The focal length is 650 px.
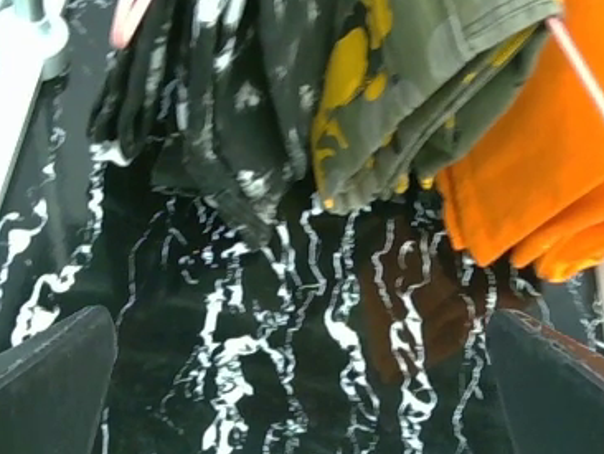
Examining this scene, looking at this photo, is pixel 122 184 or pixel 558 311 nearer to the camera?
pixel 122 184

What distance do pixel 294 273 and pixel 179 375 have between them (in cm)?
12.1

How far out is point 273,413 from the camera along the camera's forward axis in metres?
0.45

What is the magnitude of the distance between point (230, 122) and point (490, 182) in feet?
0.71

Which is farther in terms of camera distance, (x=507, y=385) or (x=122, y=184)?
(x=122, y=184)

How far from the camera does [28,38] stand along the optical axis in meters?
0.50

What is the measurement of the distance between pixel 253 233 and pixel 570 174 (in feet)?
0.76

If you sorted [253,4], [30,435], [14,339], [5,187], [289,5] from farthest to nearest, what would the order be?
[5,187], [14,339], [289,5], [253,4], [30,435]

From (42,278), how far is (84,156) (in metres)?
0.11

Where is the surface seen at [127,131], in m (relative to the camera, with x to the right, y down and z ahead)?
(-0.117, -0.064, 0.435)

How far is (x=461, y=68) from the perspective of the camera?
14.58 inches

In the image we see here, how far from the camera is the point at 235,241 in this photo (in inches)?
19.89

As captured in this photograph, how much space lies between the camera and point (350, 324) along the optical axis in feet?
1.64

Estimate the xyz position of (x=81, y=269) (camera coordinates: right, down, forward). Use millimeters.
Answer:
(-157, 31, 461)

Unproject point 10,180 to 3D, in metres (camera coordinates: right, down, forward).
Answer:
(-0.215, -0.034, 0.477)

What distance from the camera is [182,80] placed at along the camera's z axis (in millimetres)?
369

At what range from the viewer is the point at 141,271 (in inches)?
18.59

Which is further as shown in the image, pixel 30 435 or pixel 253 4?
pixel 253 4

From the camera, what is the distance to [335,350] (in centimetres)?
48.6

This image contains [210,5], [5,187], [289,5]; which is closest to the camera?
[210,5]

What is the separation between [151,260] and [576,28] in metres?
0.34

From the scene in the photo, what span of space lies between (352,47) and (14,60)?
259 mm

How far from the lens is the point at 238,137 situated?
1.447 feet
